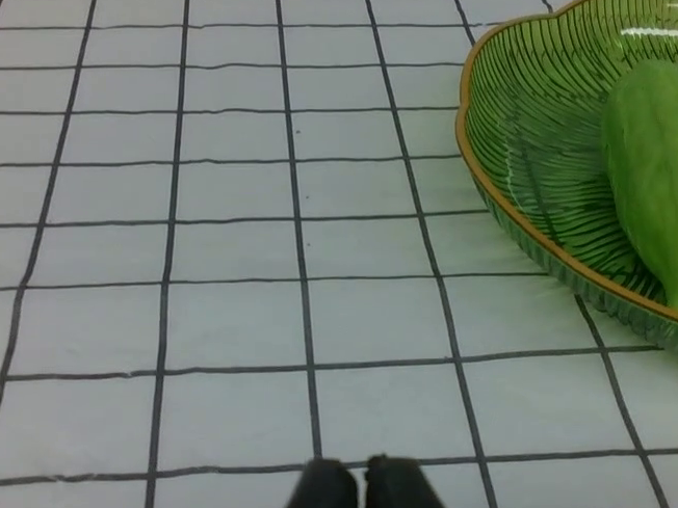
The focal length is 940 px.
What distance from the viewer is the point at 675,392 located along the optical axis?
303 millimetres

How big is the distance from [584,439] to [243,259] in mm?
136

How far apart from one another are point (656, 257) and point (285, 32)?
243 mm

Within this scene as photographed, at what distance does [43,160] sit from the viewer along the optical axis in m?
0.38

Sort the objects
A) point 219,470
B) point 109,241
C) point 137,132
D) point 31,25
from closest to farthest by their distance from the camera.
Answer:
point 219,470
point 109,241
point 137,132
point 31,25

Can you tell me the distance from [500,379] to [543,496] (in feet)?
0.15

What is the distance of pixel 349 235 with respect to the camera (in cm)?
35.7

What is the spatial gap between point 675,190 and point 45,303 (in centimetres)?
21.5

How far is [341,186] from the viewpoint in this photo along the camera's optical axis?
14.98 inches

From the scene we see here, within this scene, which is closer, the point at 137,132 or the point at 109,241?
the point at 109,241

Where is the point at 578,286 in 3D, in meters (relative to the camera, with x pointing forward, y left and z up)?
(0.302, -0.077, -0.010)

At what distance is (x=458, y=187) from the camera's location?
15.15 inches

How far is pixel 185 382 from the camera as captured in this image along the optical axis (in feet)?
0.97

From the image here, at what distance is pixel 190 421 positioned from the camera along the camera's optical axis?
283 millimetres

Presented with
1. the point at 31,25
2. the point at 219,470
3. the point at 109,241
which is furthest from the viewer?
the point at 31,25

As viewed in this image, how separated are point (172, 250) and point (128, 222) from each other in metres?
0.02

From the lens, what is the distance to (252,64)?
0.45m

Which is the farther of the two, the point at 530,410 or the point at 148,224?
the point at 148,224

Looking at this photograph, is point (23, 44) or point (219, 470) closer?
point (219, 470)

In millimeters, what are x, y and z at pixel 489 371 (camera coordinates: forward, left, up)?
(306, -49, -39)

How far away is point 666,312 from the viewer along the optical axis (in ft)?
0.89

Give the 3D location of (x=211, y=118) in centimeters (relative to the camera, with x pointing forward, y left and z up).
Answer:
(41.4, 5.6, 5.9)

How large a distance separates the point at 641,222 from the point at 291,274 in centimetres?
12.2
